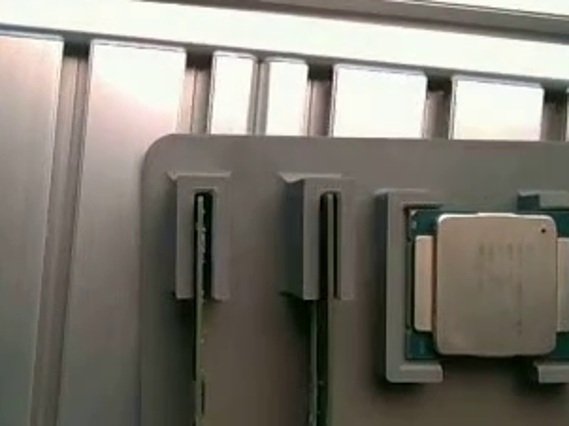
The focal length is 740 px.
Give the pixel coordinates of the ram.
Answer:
(202, 327)

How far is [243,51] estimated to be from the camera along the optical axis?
0.806ft

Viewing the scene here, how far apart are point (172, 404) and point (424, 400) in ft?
0.262

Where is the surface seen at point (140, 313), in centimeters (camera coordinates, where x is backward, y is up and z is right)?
(-23.2, -3.2, -4.6)

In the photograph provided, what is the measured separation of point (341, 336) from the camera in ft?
0.783

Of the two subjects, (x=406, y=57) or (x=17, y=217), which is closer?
(x=17, y=217)

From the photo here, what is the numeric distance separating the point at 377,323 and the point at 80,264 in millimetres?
96

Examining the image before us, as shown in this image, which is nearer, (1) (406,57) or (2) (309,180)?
(2) (309,180)

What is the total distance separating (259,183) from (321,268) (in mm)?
37

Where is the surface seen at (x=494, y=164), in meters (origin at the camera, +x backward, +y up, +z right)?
(-0.253, 0.015, 0.066)

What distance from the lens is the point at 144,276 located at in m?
0.232

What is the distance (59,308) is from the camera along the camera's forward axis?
9.07 inches

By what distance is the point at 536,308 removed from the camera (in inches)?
9.36

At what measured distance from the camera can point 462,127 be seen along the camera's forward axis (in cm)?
25.8

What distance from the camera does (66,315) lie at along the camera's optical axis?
229 mm

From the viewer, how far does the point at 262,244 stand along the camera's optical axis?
0.774 feet

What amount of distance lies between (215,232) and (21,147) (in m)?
0.072

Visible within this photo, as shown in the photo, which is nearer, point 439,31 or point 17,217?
point 17,217
